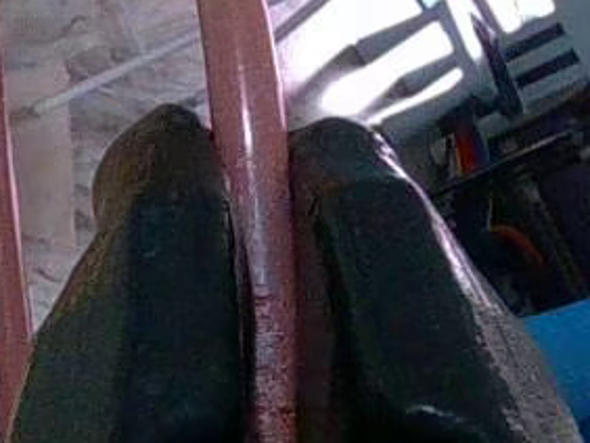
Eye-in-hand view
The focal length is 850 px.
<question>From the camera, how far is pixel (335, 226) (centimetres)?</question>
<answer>7 centimetres</answer>
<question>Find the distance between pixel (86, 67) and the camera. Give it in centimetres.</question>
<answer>136 centimetres</answer>
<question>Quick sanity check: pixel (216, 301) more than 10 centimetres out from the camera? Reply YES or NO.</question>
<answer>NO</answer>
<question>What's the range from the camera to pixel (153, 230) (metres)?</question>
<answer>0.07 metres</answer>
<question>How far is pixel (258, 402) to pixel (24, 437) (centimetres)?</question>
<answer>2 centimetres</answer>
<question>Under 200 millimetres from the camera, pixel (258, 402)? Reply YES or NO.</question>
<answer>YES</answer>
